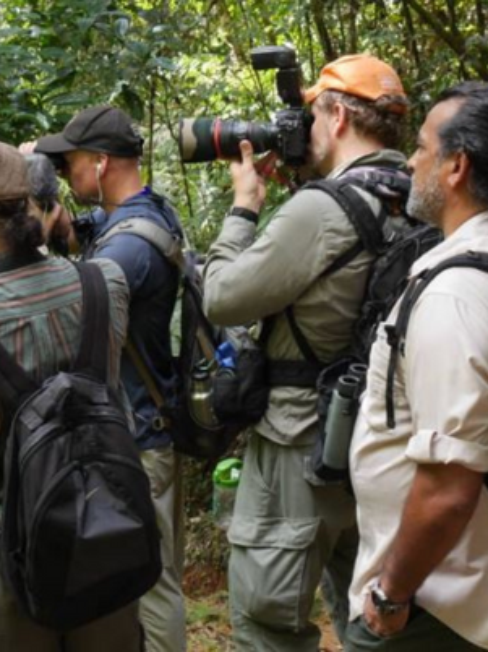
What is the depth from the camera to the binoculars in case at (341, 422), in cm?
245.5
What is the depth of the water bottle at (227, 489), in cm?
343.9
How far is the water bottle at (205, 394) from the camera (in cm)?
312.5
